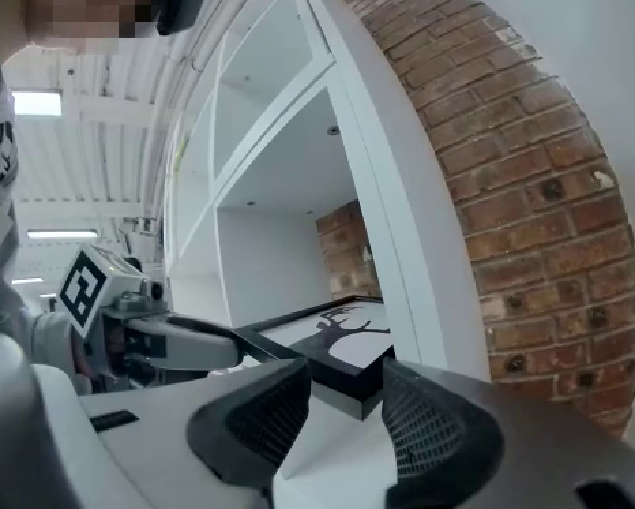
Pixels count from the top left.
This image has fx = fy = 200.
Q1. How far does the brick wall at (525, 202) lie from the point of view of this shot, in cm? Answer in a sentence.
A1. The camera is 24.5 cm from the brick wall at (525, 202).

Q2. Say whether the point at (356, 395) sits closer to the lens than the point at (254, 75) does. (yes/no)
A2. yes

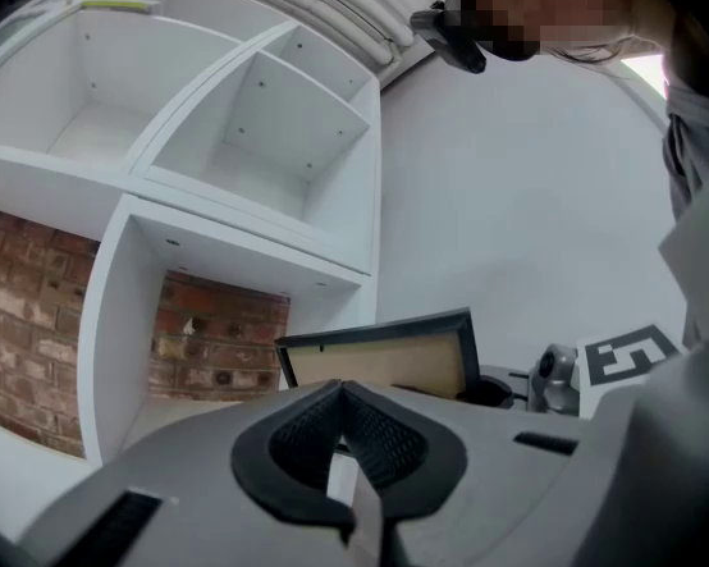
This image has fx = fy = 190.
Q3. How far does the plain white wall at (511, 207) lie from the point of view of this shot, in cm? Answer in a sentence.
A3. The camera is 42.4 cm from the plain white wall at (511, 207).

Q4. Say whether the point at (309, 248) sits closer to the lens than the point at (517, 346) does. (yes/no)
A4. yes

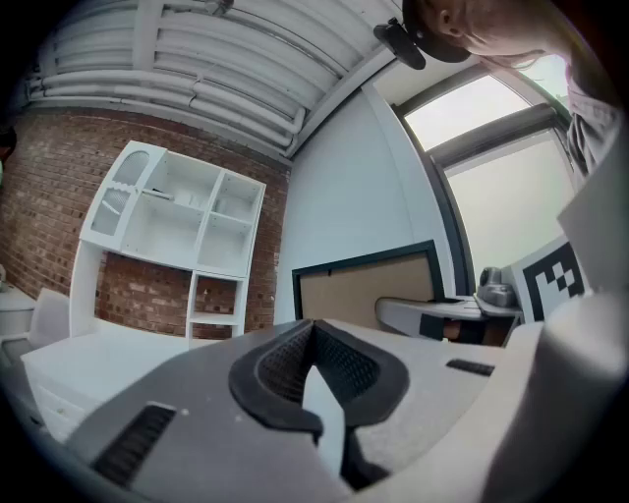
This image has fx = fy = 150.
Q5. How far does the point at (430, 255) lie from the point of view of this shot, in cm? Answer in a sentence.
A5. The camera is 13.1 cm from the point at (430, 255).

Q6. Say whether the point at (322, 126) sits closer to the lens than the point at (231, 201) does. (yes/no)
A6. no

